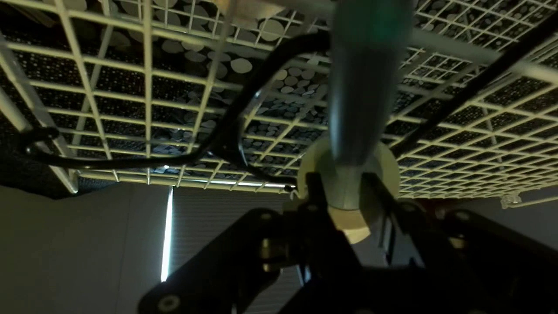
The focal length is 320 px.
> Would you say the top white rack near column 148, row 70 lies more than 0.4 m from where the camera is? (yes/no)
no
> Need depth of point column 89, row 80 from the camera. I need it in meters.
0.151 m
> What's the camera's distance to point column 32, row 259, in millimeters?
1135 mm
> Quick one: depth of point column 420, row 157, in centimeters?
26.7 cm
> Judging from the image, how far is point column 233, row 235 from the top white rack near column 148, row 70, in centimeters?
8.5 cm
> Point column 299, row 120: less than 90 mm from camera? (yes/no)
no
